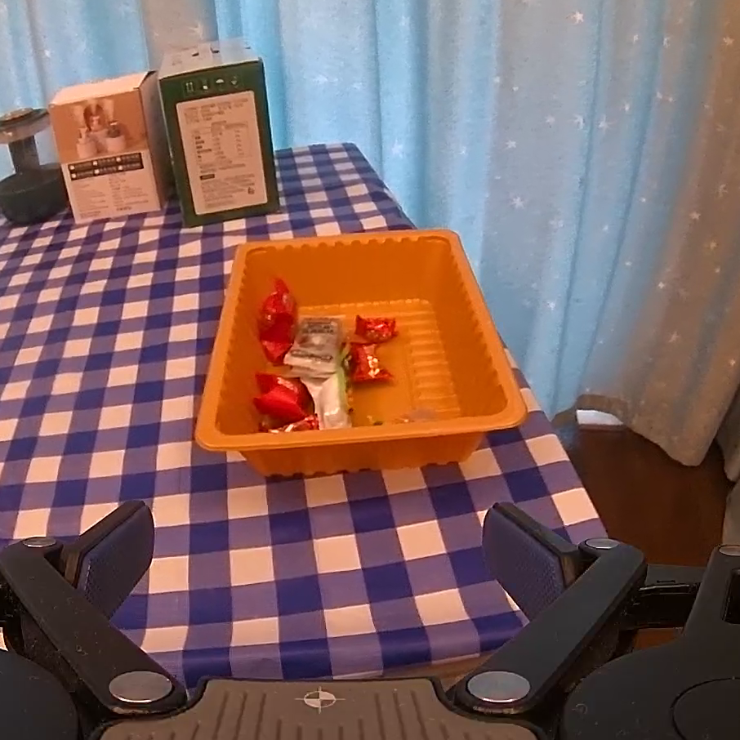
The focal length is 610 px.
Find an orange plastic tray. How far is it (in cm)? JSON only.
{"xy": [444, 357], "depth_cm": 53.0}
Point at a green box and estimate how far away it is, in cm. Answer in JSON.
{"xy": [213, 84], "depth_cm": 66.5}
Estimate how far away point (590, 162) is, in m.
0.968
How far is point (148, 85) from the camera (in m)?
0.761
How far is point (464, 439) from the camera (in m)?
0.406
